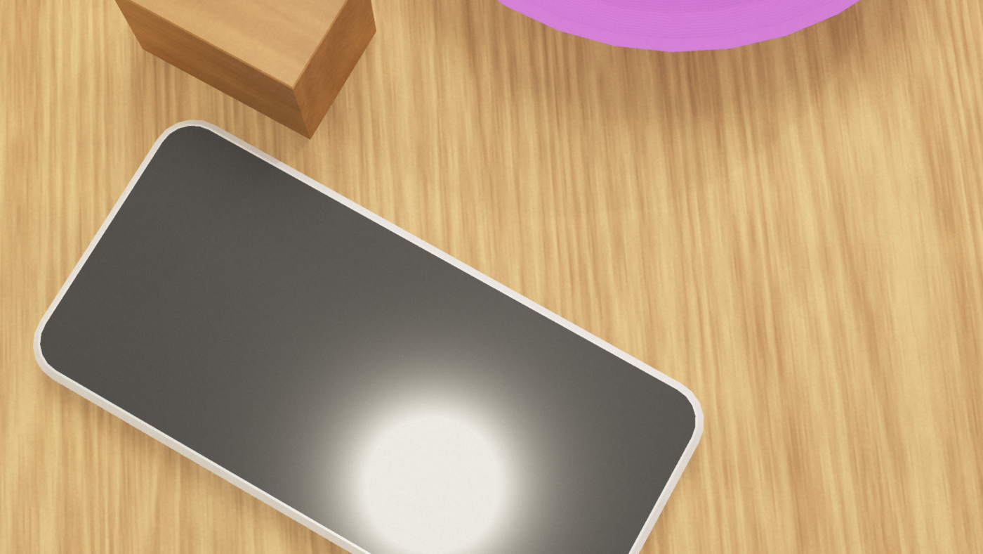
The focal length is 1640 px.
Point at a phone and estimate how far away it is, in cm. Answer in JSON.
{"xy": [357, 368], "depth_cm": 37.1}
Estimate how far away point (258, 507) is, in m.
0.372
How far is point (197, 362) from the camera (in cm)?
37.2
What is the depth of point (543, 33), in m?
0.398
